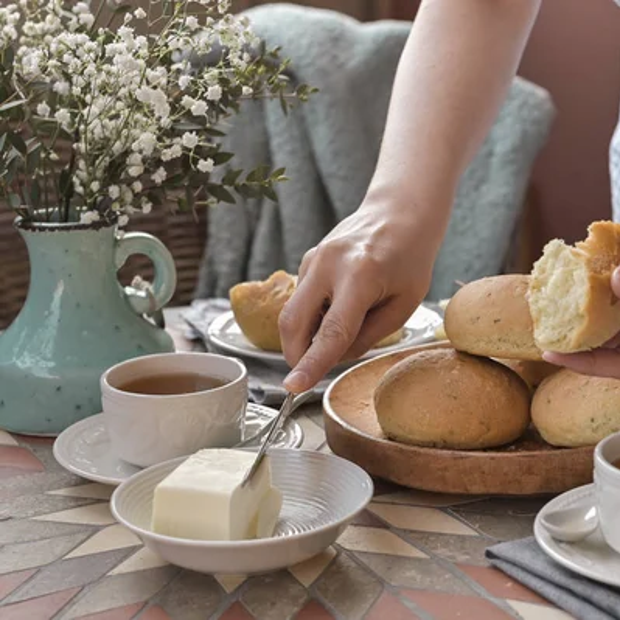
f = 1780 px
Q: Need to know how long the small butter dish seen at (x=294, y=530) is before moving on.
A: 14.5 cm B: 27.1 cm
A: A
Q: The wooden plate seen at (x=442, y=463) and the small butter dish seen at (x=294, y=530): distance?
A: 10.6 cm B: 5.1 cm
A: A
